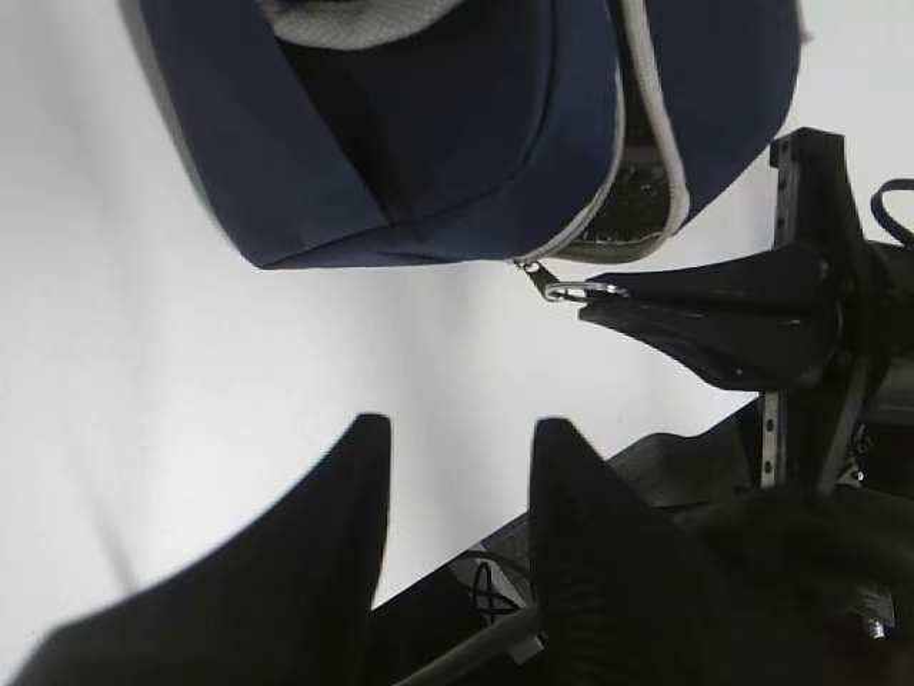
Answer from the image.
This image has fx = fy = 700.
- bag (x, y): (416, 129)
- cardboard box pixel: not in frame
